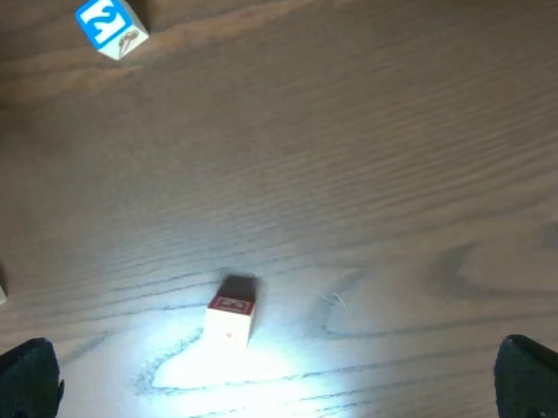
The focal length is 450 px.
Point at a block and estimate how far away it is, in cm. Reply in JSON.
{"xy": [110, 22], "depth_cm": 28.3}
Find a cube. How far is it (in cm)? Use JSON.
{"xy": [229, 312], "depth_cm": 29.7}
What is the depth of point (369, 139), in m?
0.306
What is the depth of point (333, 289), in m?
0.320
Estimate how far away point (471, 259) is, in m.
0.309
